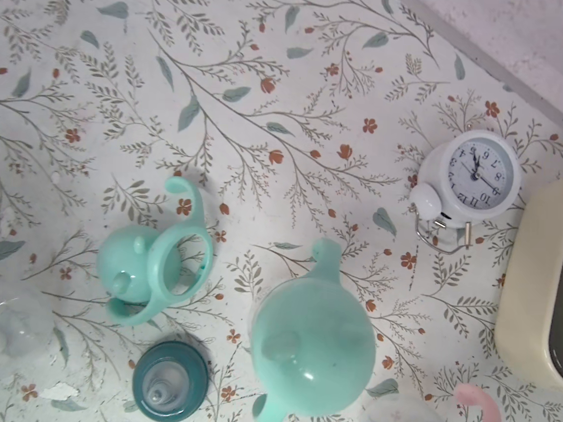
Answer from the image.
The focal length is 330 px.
**Question:** How far should the jaws open to grab the white alarm clock seen at 468,175?
**Answer:** 10.6 cm

**Question:** How far into the scene is the white alarm clock seen at 468,175, counting from the camera?
**Answer:** 33.1 cm

